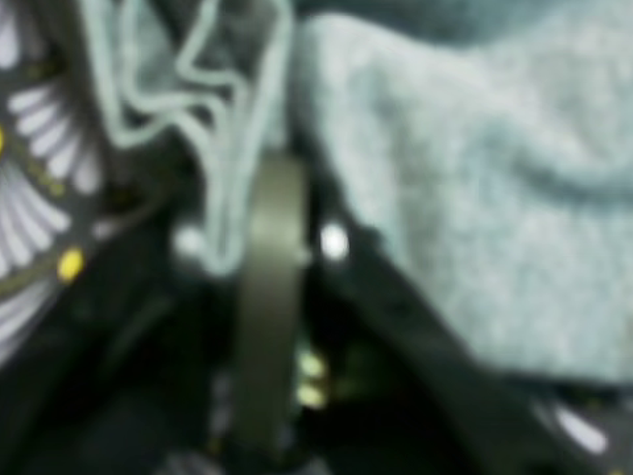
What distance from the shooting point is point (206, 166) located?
10.5cm

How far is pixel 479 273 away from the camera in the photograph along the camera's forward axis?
0.371 feet

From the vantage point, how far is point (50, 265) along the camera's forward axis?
0.409 ft

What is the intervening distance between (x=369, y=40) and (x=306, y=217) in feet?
0.10

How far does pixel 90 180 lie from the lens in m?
0.12

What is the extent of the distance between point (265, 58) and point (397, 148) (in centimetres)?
2.5

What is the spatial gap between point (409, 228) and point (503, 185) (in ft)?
0.05

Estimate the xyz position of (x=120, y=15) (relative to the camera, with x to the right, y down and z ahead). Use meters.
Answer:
(-0.031, -0.035, 0.112)

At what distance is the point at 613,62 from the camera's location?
11.6cm

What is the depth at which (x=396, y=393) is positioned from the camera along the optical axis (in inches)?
3.22

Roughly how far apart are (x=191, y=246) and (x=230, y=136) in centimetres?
2.0

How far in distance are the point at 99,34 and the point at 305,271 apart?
50mm

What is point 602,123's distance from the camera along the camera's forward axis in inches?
4.53

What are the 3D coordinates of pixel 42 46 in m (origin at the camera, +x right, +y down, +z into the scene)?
(-0.049, -0.034, 0.123)

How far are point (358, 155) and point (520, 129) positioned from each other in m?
0.03

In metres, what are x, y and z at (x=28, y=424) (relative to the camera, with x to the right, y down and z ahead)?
(-0.027, 0.018, 0.064)

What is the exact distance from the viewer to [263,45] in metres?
0.11

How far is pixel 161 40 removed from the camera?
0.11 metres
